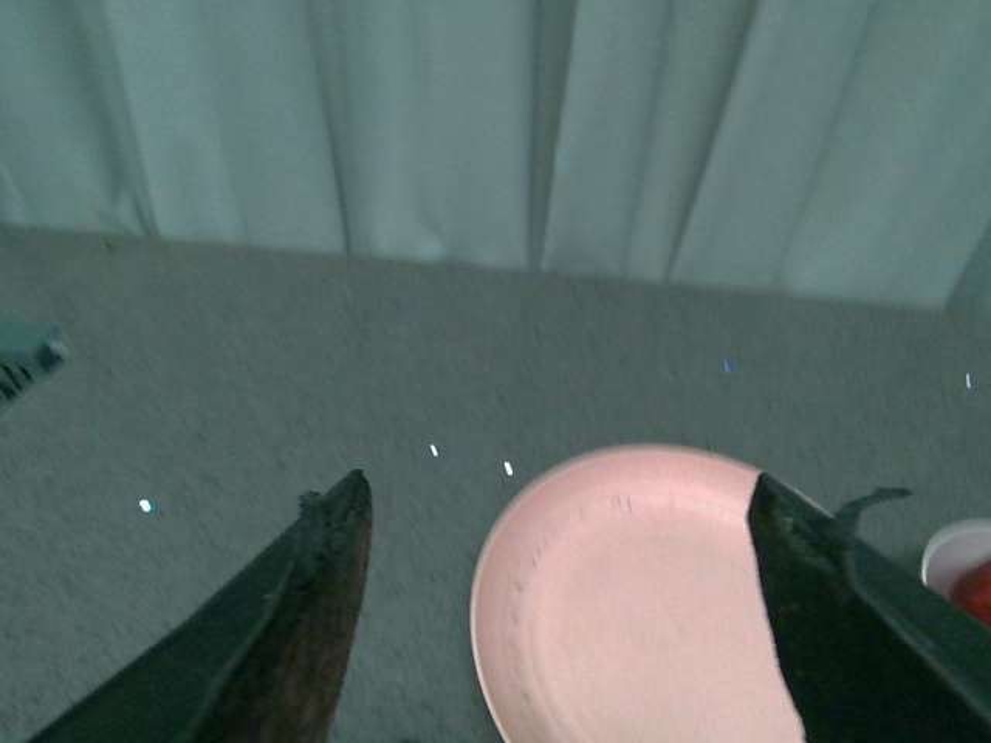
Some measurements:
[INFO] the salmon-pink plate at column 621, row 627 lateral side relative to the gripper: Right.
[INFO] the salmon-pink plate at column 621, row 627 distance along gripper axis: 14.2 centimeters.
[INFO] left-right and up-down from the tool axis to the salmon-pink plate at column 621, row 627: 5.9 centimeters to the right / 21.5 centimeters down.
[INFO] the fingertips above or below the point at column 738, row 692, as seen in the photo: Above.
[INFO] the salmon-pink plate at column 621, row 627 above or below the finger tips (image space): Below.
